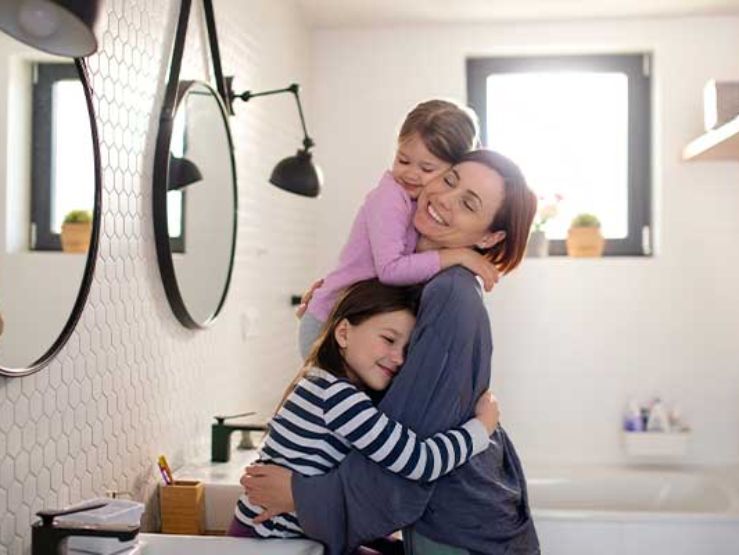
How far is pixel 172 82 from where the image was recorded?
227 cm

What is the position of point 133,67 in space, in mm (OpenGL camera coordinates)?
(-519, 463, -2077)

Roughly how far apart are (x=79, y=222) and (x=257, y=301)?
147 centimetres

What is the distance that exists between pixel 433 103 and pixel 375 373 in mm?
596

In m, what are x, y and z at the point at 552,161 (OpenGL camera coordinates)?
(0.82, 0.52, -4.18)

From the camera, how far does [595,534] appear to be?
3.26m

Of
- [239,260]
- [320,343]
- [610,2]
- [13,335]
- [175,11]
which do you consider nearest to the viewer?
[13,335]

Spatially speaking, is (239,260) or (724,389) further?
(724,389)

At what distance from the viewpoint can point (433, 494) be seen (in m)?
1.76

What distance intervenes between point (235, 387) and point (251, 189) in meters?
0.65

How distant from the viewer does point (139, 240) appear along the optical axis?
2112 millimetres

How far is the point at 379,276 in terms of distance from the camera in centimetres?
187

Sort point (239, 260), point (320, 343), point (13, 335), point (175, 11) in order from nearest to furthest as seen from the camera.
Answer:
1. point (13, 335)
2. point (320, 343)
3. point (175, 11)
4. point (239, 260)

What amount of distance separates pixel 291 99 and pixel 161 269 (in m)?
1.67

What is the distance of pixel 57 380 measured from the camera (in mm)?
1714

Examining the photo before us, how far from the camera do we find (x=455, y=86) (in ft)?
13.4

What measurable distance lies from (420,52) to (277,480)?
9.13ft

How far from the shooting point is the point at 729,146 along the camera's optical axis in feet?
11.3

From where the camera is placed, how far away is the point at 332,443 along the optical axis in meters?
1.74

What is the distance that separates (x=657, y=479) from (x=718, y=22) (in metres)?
1.94

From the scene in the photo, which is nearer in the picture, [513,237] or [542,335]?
[513,237]

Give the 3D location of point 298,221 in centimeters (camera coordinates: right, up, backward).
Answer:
(-29, 23, -383)

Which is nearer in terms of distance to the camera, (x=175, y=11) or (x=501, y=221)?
(x=501, y=221)
